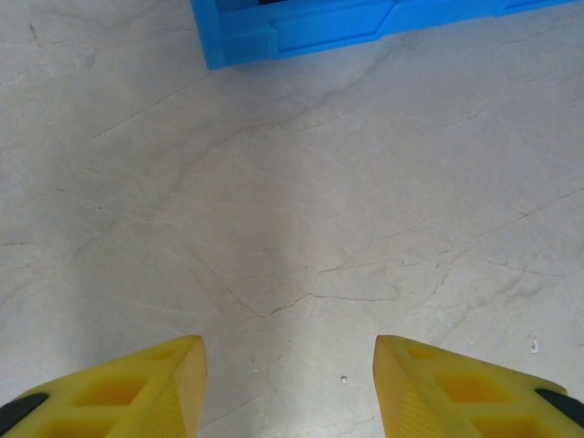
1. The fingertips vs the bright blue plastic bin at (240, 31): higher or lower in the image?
lower
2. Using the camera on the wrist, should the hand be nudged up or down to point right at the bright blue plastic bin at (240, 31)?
up
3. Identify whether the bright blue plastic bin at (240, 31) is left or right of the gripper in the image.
left
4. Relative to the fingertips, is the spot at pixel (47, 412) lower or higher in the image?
lower
